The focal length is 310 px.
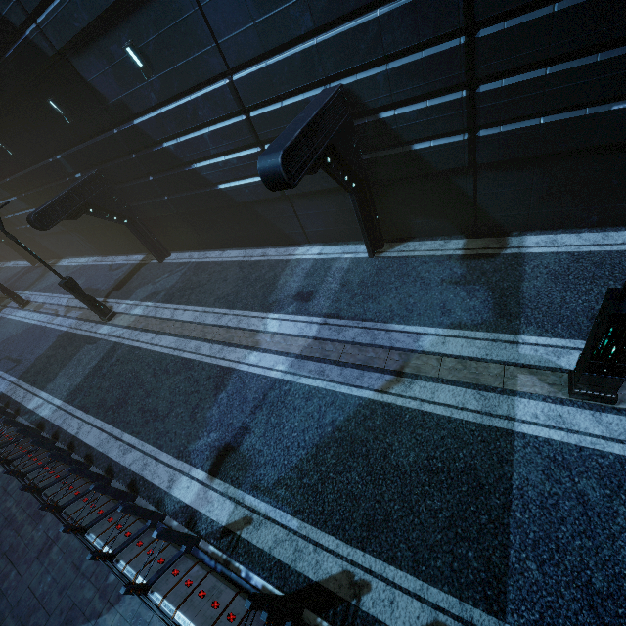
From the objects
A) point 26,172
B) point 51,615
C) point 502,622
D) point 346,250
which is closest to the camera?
point 502,622

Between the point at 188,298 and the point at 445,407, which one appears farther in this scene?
the point at 188,298

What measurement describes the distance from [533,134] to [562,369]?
514 cm

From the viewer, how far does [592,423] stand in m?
5.49

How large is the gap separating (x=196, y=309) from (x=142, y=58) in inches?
322

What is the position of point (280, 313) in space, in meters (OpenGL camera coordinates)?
(-1.10, -0.02, -10.55)

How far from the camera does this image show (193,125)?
33.6ft

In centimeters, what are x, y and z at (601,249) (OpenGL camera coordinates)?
(706, 155, -767)

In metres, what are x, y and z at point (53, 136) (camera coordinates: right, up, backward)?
(-11.43, 7.77, -13.77)

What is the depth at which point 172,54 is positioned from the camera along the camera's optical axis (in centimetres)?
892

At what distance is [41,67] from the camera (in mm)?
10914

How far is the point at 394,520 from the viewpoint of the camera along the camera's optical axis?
561 cm

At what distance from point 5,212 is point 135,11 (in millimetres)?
21413

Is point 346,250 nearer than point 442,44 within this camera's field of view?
No

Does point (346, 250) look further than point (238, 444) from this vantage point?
Yes

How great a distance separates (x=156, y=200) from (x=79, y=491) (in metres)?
11.4

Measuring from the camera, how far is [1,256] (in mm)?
31281

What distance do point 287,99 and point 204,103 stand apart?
2.78 metres

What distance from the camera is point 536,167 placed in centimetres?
760

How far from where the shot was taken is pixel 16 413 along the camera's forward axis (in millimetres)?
12500

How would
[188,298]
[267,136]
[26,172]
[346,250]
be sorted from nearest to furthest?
[267,136], [346,250], [188,298], [26,172]

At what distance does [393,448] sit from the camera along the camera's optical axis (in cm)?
642

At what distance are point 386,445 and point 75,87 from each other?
609 inches
